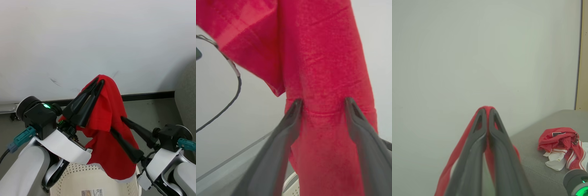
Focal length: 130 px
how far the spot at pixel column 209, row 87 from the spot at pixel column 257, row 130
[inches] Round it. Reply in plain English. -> Around 11 in, point to point.
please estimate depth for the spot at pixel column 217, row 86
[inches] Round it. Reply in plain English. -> Roughly 23 in.
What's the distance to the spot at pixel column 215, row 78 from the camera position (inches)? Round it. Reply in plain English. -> Close to 22 in.
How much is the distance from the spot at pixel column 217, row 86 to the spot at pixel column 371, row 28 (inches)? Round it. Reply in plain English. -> Looks like 25 in.
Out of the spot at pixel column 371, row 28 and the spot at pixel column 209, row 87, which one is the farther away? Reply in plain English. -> The spot at pixel column 209, row 87 is further.
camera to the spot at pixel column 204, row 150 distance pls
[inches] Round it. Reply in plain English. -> Estimated at 24 in.
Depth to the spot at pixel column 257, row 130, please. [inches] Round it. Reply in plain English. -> 27 in.
